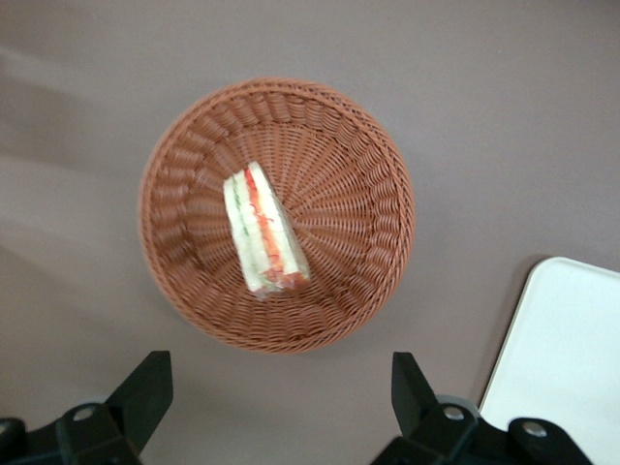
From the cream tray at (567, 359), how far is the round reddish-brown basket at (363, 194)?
It comes to 337 millimeters.
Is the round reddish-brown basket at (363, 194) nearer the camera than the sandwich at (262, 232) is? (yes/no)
No.
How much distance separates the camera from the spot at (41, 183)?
Its depth is about 446 millimeters.
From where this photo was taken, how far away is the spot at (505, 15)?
The camera is 423 millimeters from the spot at (505, 15).
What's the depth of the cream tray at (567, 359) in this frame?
475 millimeters.
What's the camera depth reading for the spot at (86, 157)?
Depth: 442 millimeters.
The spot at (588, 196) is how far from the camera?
The camera is 450 millimeters from the spot at (588, 196).
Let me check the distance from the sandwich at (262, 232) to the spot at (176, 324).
Approximately 205 millimeters.
